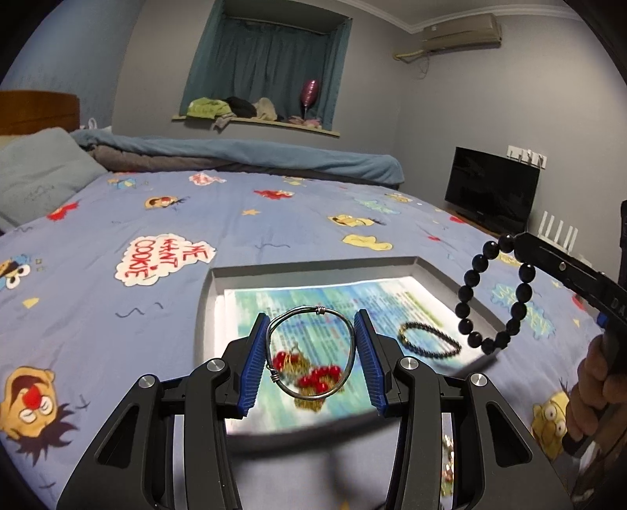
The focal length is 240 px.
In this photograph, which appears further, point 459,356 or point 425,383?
point 459,356

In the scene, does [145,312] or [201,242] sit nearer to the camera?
[145,312]

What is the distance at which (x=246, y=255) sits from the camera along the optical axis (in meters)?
0.350

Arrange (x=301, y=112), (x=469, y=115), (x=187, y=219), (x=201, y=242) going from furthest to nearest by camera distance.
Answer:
(x=301, y=112) > (x=469, y=115) > (x=187, y=219) > (x=201, y=242)

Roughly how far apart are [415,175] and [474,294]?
208.5 centimetres

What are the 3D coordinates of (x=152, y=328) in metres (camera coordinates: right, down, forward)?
(-0.155, 0.067, 0.189)

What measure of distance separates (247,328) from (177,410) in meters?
0.162

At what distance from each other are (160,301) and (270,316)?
0.411ft

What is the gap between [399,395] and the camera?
65 mm

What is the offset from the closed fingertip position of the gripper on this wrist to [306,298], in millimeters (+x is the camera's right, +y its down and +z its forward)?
(-8, 10, 147)

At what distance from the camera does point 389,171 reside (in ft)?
4.013

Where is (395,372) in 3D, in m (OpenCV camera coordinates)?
(0.029, 0.040, 0.075)

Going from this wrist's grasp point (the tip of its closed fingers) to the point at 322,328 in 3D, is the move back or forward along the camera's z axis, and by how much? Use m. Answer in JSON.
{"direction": "forward", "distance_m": 0.106}

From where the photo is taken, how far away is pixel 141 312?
202 millimetres

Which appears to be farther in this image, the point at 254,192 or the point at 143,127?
the point at 143,127

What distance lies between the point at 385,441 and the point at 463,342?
0.158 meters

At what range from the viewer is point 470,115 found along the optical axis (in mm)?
1407

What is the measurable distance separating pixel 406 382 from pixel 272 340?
0.532 feet

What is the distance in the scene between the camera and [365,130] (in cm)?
223.8

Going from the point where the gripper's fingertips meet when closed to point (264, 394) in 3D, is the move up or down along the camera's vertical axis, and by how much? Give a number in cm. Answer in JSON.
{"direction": "down", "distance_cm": 6.6}

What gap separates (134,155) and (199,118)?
1.225 metres

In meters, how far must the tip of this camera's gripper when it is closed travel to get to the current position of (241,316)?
0.130

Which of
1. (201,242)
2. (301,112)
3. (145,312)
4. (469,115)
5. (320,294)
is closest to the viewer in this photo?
(145,312)

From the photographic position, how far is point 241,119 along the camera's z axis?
1.858 meters

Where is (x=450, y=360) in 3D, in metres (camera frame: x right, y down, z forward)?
(0.140, 0.103, 0.202)

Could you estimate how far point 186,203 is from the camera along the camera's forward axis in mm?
535

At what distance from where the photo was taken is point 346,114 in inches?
83.13
